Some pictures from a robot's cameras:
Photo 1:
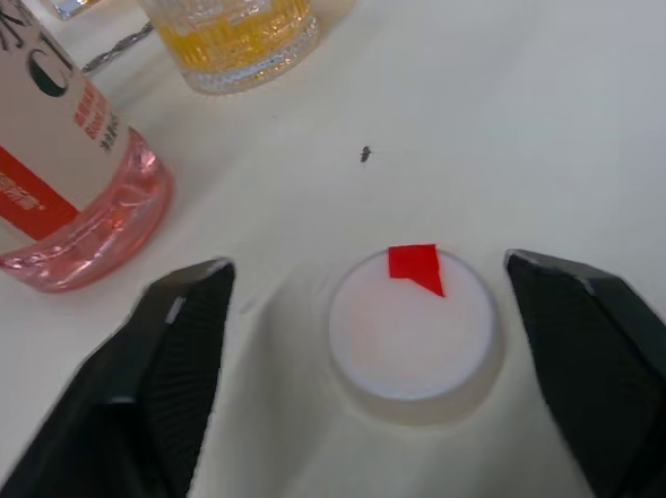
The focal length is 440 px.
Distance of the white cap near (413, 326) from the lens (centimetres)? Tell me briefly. 9.4 centimetres from the camera.
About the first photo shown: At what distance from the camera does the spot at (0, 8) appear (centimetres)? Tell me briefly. The depth is 10.4 centimetres.
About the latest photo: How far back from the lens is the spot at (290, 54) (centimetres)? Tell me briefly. Maybe 18.8 centimetres.
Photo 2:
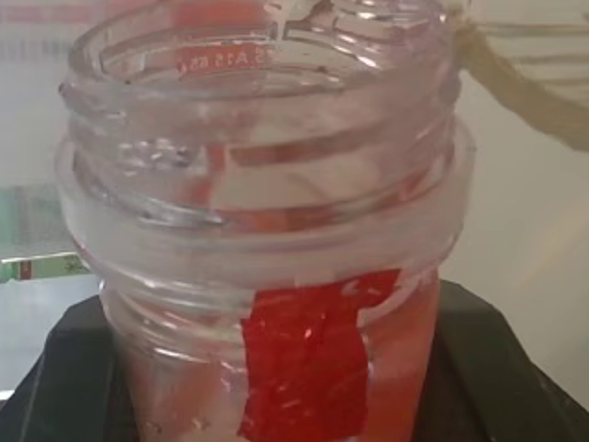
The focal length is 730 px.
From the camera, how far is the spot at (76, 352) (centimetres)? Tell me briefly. I'd say 6.9 centimetres.
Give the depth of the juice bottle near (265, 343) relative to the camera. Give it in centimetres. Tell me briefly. It's roughly 6.2 centimetres from the lens.
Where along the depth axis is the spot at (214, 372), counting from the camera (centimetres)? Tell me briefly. Roughly 6.4 centimetres.
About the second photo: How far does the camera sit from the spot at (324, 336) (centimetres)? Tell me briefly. About 6.2 centimetres.
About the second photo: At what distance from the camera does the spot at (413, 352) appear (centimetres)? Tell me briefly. That's 6.9 centimetres.
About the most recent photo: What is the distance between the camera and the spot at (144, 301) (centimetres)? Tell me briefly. I'd say 6.4 centimetres.
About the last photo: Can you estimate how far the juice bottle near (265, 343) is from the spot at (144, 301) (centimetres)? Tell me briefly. Best guess: 1.2 centimetres.
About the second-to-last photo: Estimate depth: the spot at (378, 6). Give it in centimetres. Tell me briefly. The depth is 20.9 centimetres.
